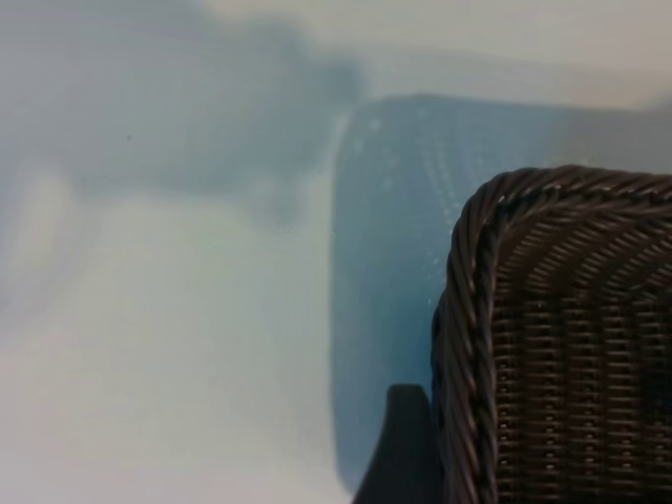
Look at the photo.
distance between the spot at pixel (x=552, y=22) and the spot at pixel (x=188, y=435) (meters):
0.258
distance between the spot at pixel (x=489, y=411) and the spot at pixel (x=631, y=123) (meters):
0.185
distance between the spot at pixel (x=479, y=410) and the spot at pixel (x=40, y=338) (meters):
0.162
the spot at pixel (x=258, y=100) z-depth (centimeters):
23.8
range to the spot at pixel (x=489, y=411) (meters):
0.176
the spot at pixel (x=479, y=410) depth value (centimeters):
17.6
